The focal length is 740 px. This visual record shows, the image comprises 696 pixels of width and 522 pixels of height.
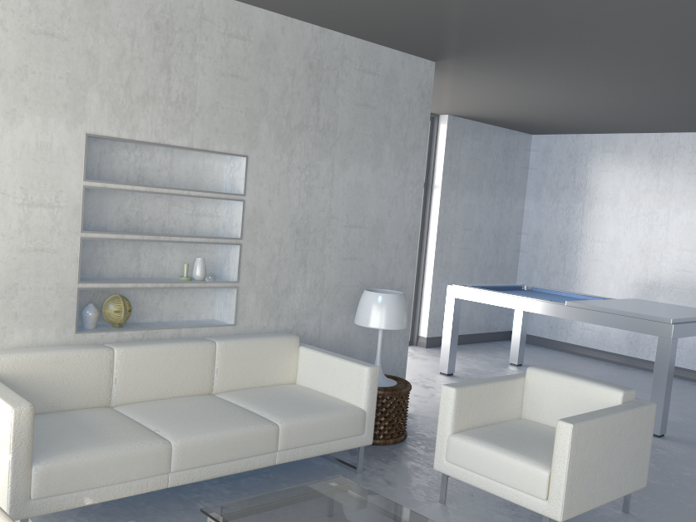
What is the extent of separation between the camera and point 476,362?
24.1ft

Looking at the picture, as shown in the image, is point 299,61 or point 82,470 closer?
point 82,470

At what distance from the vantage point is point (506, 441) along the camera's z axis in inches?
137

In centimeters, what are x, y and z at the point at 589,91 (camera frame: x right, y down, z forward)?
(189, -133, 574)

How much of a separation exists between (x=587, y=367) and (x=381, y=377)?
3.75 meters

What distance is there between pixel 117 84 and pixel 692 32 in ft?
9.70

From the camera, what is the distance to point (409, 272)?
526 centimetres

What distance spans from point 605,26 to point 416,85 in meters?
1.51

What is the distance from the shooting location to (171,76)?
3.90m

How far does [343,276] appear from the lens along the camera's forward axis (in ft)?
15.9

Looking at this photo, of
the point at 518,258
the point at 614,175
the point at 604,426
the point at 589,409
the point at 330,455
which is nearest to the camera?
the point at 604,426

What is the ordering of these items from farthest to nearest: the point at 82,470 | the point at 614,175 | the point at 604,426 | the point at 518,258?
the point at 518,258 → the point at 614,175 → the point at 604,426 → the point at 82,470

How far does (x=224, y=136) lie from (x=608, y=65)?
2.53 metres

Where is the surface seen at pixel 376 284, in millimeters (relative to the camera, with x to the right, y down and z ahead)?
(195, 163, 5053)

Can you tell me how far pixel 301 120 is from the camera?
448 cm

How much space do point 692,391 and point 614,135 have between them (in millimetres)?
2882

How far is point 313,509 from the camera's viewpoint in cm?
299

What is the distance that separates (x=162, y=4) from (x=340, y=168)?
1457 millimetres

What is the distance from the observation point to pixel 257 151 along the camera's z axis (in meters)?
4.30

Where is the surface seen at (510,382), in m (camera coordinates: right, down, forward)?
(0.87, 0.65, 3.90)

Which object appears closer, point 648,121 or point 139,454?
point 139,454

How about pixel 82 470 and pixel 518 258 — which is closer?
pixel 82 470

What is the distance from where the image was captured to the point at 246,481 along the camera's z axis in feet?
12.3
